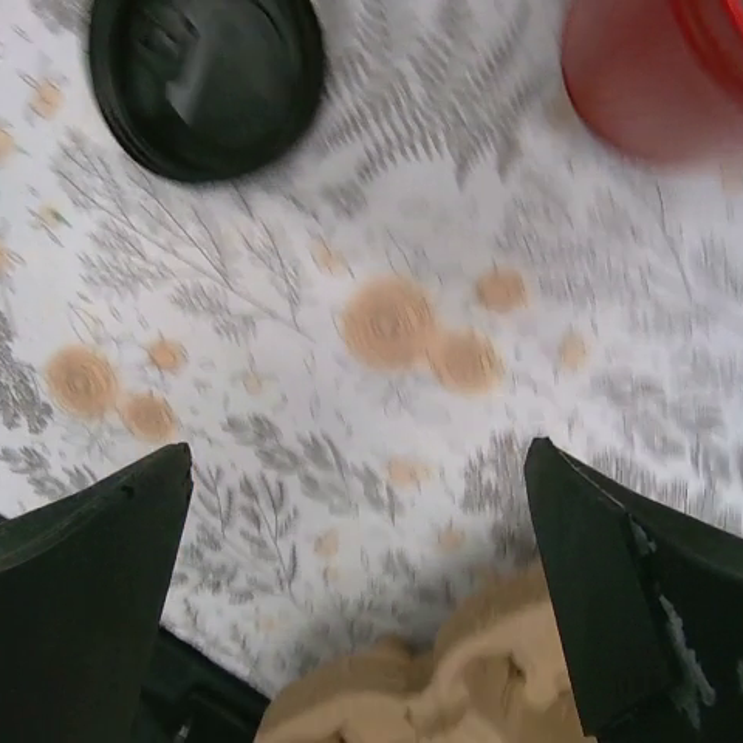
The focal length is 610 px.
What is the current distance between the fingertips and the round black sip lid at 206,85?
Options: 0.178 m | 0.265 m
0.178 m

